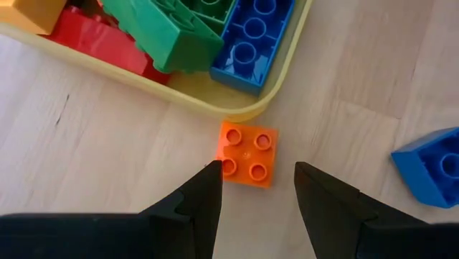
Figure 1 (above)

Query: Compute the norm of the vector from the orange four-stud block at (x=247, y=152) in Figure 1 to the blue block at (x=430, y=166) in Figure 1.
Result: I'd say 3.9 inches.
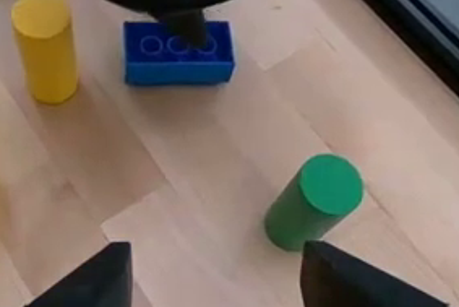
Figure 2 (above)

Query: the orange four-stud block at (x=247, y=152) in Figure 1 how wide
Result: I'd put it at 1.2 inches.
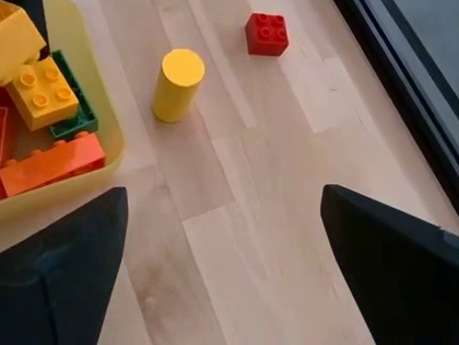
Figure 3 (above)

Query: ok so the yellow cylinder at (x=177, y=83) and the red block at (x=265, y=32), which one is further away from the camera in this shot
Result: It would be the red block.
